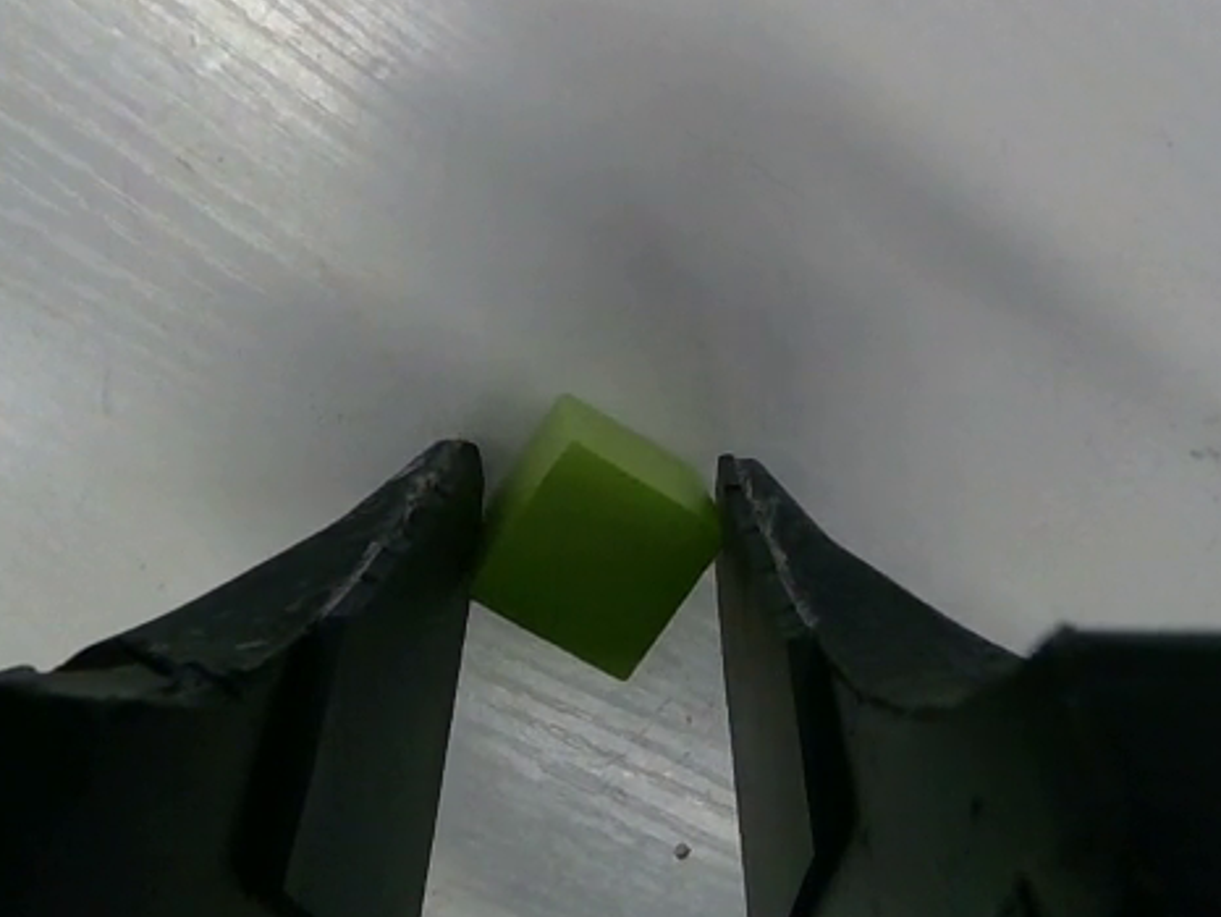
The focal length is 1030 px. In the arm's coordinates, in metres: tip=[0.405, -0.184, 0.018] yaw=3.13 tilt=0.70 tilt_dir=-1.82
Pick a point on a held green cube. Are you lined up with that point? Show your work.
Held green cube: pixel (593, 535)
Going straight down, the gripper lands at: (592, 475)
Gap right in the picture ≈ -0.003 m
Gap up in the picture ≈ -0.002 m
Picture right, in the arm's axes = (cos(yaw), sin(yaw)) = (cos(3.13), sin(3.13)) = (-1.000, 0.012)
Picture up, in the arm's axes = (-sin(yaw), cos(yaw)) = (-0.012, -1.000)
Move = gap right × picture right + gap up × picture up = -0.003 × (-1.000, 0.012) + (-0.002) × (-0.012, -1.000) = (0.003, 0.002) m
New position = tip + move = (0.405, -0.184) + (0.003, 0.002) = (0.408, -0.182) m
Length of the move = √(0.003² + 0.002²) = 0.004 m
Lined up (within 0.02 m)? 0.004 < 0.02, so yes
